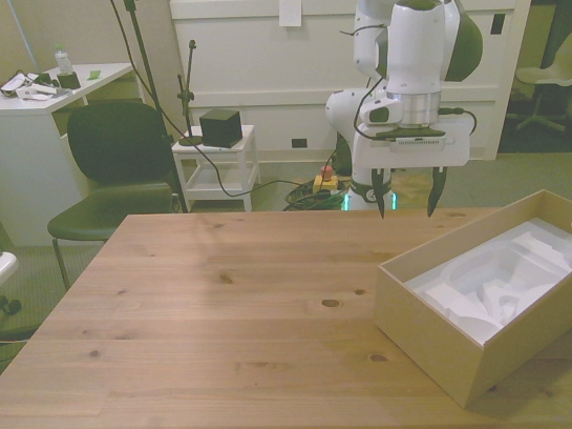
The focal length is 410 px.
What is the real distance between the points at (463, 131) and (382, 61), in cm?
17.7
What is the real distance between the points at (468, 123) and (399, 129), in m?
0.12
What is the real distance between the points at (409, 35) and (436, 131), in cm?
15.9
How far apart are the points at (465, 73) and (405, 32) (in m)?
0.16
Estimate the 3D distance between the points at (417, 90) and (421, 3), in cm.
11.9
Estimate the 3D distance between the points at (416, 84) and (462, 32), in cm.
14.4
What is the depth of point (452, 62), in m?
0.69
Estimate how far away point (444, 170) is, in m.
0.72
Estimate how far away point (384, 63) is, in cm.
67.7
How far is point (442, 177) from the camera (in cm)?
72.9
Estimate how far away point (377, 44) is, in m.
0.69
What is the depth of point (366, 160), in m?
0.71
